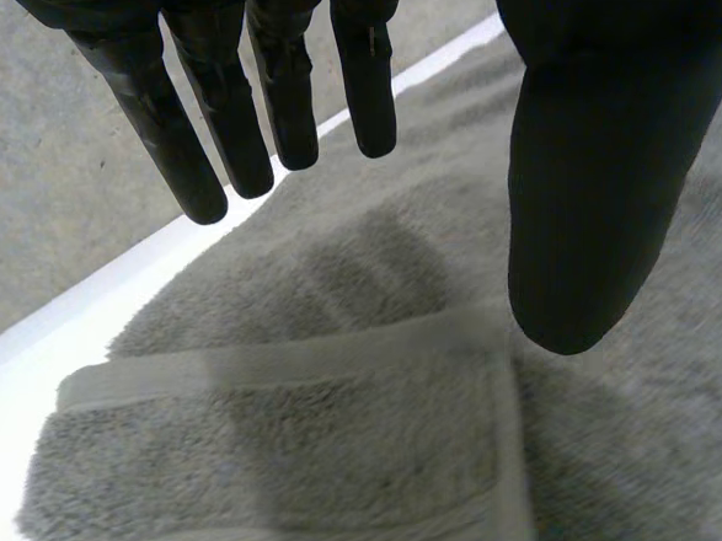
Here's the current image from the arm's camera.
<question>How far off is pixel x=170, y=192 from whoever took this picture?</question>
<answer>618 mm</answer>
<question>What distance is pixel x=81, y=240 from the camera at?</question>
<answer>586 mm</answer>
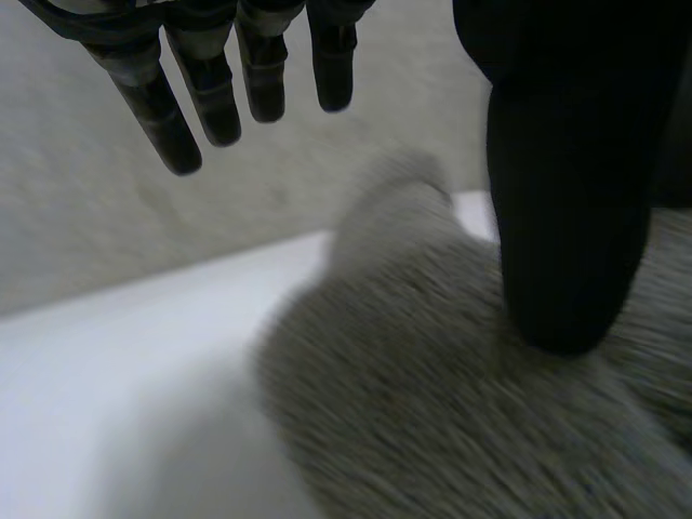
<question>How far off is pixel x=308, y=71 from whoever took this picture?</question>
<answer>685 mm</answer>
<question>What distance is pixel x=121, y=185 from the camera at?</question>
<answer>555 mm</answer>
